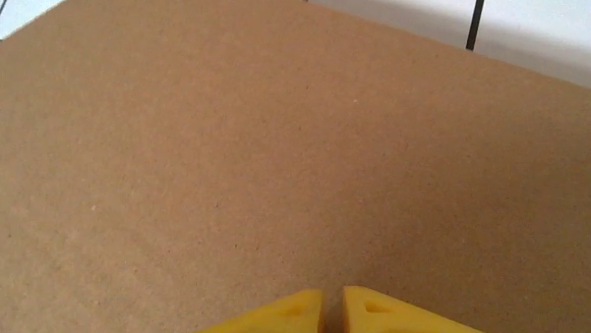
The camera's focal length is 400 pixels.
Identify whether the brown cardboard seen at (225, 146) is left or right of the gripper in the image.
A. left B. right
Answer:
A
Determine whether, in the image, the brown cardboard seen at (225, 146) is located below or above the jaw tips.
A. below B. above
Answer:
B
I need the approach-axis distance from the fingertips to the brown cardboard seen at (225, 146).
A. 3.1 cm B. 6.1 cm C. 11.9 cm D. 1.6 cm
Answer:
B
